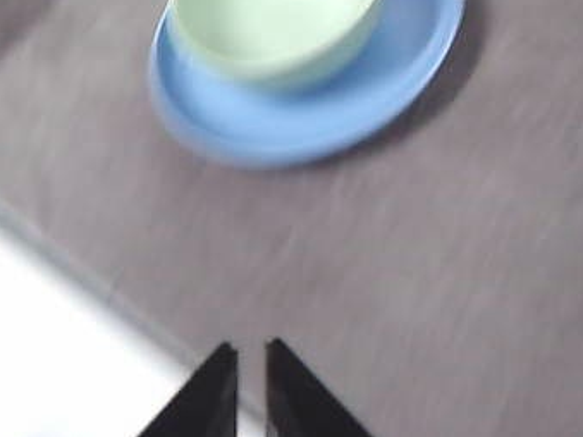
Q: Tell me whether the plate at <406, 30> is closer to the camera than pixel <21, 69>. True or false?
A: true
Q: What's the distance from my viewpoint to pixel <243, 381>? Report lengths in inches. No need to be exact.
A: 16 inches
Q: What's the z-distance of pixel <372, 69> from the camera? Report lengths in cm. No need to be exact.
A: 47 centimetres
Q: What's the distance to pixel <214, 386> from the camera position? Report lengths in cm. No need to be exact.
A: 11 centimetres
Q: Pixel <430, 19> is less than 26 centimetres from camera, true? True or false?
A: false
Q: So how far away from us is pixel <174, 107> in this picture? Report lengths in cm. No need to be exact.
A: 49 centimetres
